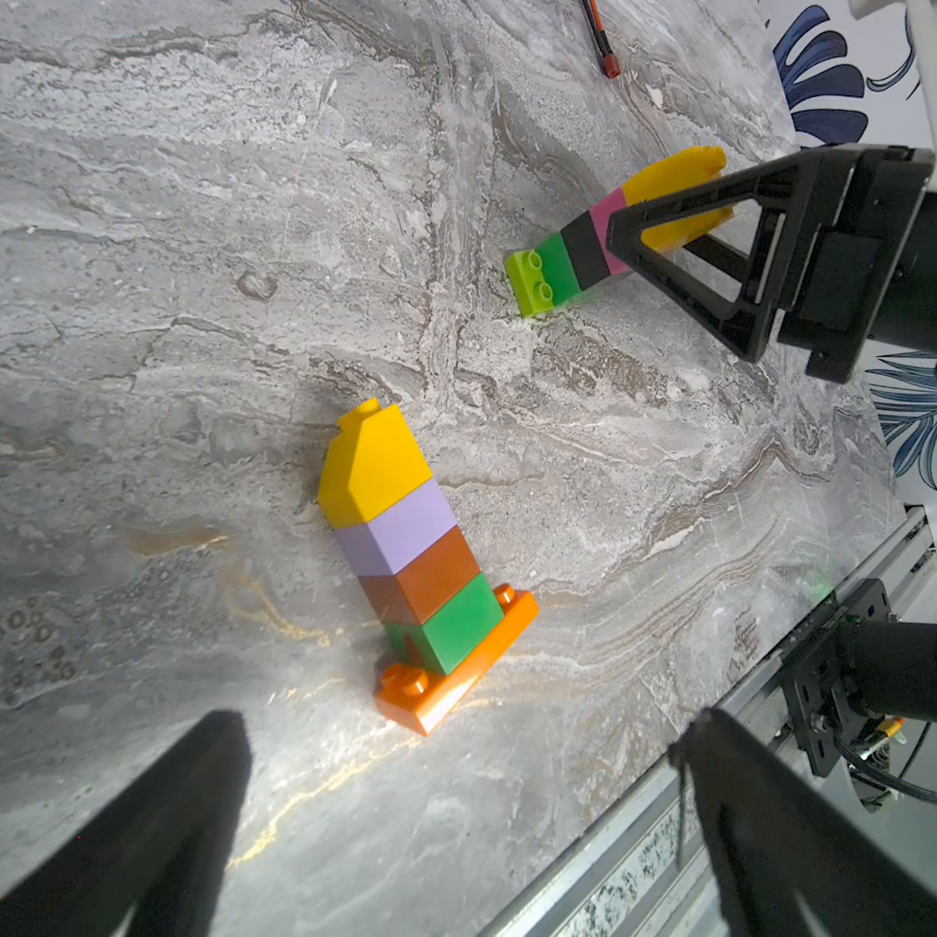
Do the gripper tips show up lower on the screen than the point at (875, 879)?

no

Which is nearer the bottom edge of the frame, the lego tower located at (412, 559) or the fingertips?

the fingertips

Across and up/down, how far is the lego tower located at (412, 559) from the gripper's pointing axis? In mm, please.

left: 20 / down: 29

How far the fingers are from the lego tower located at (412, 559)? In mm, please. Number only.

92

